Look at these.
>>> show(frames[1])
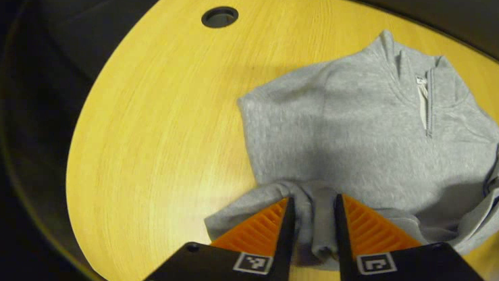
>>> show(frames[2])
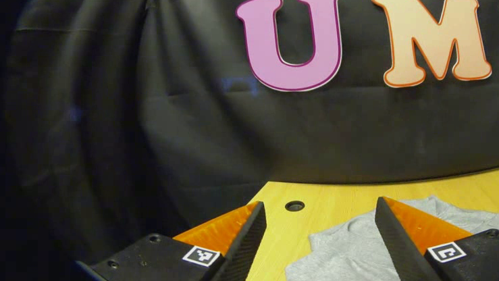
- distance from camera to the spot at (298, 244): 41.7 cm.
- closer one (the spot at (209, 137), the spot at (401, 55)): The spot at (401, 55).
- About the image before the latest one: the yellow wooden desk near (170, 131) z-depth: 21.2 cm.
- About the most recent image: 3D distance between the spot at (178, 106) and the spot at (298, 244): 55.3 cm.
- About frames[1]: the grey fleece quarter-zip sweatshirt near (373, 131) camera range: 19.1 cm.
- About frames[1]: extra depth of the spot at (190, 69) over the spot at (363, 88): 3.3 cm.
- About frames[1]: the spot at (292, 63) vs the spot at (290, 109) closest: The spot at (290, 109).
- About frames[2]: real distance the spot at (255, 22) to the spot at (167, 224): 89.7 cm.
